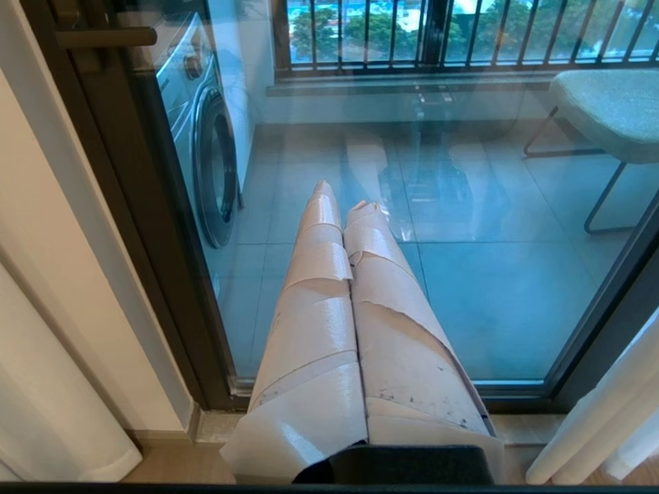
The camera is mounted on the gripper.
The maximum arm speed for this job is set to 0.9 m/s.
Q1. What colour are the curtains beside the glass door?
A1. The curtains are white.

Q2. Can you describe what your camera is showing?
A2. Your gripper's two fingers, wrapped in pale material, point at a glass door with a tiled balcony behind it that holds a front-loading washing machine, a pale seat and a barred window.

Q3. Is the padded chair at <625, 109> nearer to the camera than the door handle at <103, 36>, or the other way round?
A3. the door handle

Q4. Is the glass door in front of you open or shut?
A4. The glass door is shut.

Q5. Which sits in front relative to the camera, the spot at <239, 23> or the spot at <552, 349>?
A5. the spot at <239, 23>

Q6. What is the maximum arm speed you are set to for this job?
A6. 0.9 m/s

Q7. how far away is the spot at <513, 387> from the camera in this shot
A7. 1282 millimeters

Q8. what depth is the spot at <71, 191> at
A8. 642 millimeters

